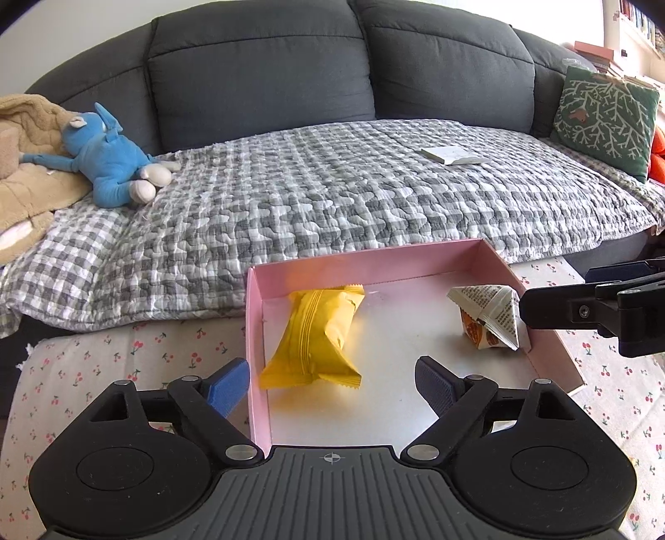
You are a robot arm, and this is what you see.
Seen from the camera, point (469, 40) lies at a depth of 24.9 inches.
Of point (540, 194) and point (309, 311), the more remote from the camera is point (540, 194).
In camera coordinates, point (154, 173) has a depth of 18.0 inches.
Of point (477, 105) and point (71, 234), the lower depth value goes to point (71, 234).
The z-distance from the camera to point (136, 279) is 11.9 inches.
